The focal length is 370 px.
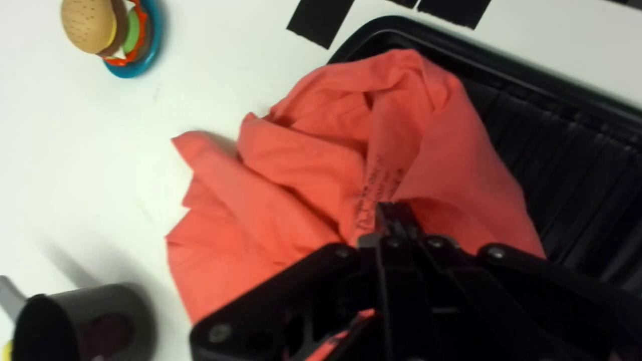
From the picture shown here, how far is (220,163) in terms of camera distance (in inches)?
12.85

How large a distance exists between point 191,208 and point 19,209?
30.0 cm

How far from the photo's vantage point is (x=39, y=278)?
0.48m

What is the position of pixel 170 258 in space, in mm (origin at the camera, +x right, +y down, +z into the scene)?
(-161, 81, 389)

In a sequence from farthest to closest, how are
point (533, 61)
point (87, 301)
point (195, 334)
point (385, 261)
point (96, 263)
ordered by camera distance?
point (96, 263)
point (87, 301)
point (533, 61)
point (385, 261)
point (195, 334)

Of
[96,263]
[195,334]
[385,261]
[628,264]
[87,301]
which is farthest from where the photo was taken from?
[96,263]

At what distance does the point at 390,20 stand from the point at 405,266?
0.23 meters

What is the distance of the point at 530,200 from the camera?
26.2 centimetres

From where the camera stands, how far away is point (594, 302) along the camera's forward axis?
0.317ft

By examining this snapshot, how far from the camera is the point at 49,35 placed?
47.7cm

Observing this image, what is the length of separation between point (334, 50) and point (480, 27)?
0.12m

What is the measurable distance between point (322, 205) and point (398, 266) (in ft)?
0.60

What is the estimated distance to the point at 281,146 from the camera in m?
0.30

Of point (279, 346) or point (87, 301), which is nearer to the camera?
point (279, 346)

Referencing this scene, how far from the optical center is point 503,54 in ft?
0.90

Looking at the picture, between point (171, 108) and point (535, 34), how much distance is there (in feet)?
1.14

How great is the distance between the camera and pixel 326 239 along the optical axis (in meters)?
0.28

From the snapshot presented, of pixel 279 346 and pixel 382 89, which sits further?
pixel 382 89

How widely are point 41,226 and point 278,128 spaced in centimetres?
39.4

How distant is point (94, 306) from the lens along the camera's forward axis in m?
0.36

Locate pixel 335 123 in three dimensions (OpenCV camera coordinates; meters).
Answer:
(0.010, -0.047, 0.291)

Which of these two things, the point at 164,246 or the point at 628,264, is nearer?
the point at 628,264

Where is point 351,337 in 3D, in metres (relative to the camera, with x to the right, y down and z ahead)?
(0.007, 0.037, 0.088)
